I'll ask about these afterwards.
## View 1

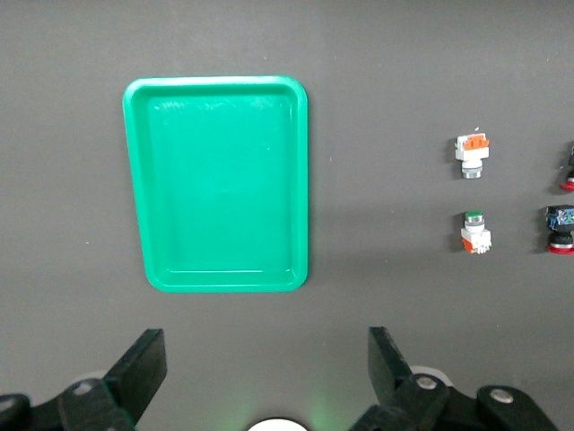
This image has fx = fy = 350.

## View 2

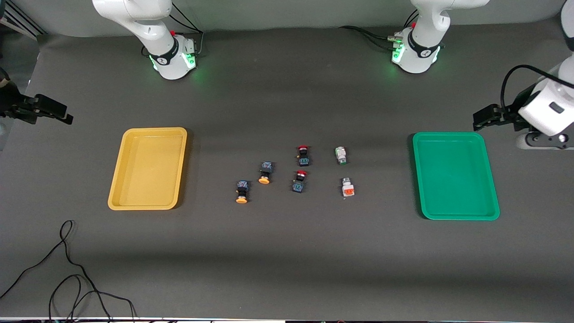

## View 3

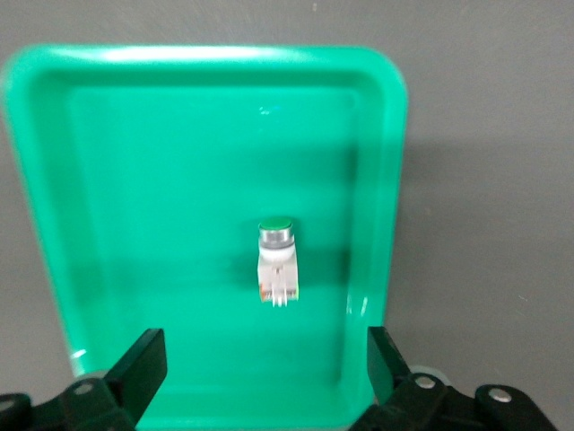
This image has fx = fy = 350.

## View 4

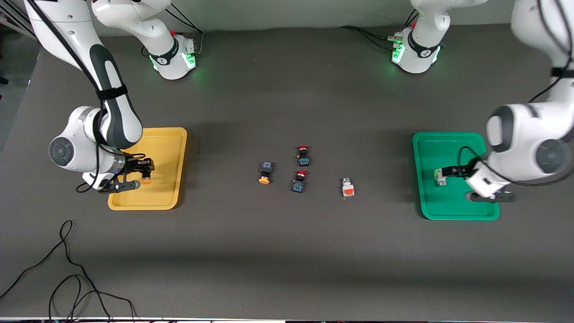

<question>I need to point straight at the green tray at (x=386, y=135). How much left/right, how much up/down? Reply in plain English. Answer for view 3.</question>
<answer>In the wrist camera view, aligning the jaws with the green tray at (x=386, y=135) takes a move of 3.0 in right and 4.4 in up.</answer>
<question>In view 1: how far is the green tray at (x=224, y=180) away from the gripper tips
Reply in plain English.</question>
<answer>Measured from the fingertips, the green tray at (x=224, y=180) is 16.3 in away.</answer>
